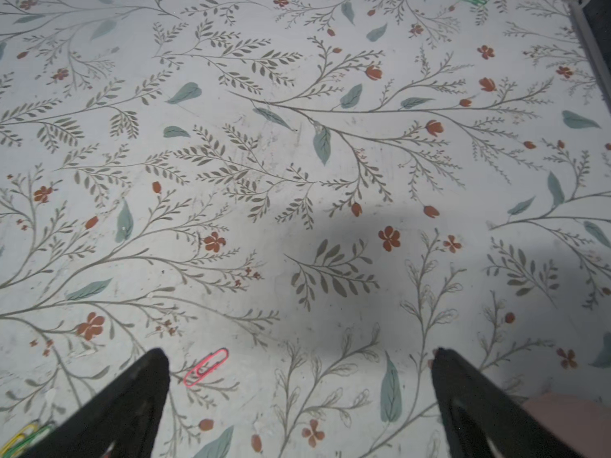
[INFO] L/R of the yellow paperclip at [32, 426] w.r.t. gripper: left
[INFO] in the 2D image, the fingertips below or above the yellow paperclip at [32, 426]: above
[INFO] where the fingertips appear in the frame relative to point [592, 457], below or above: above
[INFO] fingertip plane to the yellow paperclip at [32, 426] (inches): 1.0
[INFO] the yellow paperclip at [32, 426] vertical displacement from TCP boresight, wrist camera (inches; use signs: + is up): -3.5
